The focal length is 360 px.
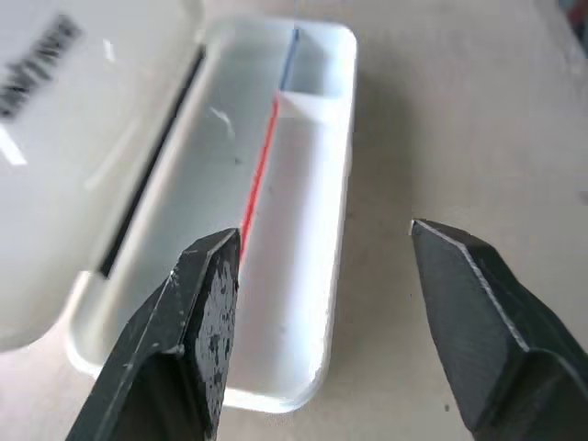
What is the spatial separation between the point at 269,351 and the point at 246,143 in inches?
3.82

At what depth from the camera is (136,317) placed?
6.6cm

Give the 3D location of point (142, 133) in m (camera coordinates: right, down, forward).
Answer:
(-0.065, -0.037, 0.152)

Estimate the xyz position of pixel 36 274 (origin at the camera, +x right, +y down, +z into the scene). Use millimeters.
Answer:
(-76, 16, 104)

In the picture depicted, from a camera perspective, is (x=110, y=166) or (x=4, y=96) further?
(x=110, y=166)

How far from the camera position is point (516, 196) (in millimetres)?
177

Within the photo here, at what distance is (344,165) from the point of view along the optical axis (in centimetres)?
16.8

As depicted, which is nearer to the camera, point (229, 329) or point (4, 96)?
point (229, 329)

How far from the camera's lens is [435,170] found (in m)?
0.18

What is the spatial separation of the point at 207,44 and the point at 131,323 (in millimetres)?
184

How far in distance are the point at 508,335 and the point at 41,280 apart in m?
0.12

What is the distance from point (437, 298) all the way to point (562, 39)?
0.907ft

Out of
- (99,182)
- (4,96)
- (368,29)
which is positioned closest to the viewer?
(4,96)

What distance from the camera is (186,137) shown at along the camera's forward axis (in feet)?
0.56

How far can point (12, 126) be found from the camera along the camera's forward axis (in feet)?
0.35

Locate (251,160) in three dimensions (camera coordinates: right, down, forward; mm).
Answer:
(-21, -29, 170)

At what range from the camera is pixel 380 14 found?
0.819ft

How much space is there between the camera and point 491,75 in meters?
0.23

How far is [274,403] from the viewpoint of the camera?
114 millimetres

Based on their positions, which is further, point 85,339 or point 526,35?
point 526,35

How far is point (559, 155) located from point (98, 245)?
227mm

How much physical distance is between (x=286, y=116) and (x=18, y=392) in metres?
0.15

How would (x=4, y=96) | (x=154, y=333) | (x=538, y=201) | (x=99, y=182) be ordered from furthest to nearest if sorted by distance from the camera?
(x=538, y=201) → (x=99, y=182) → (x=4, y=96) → (x=154, y=333)
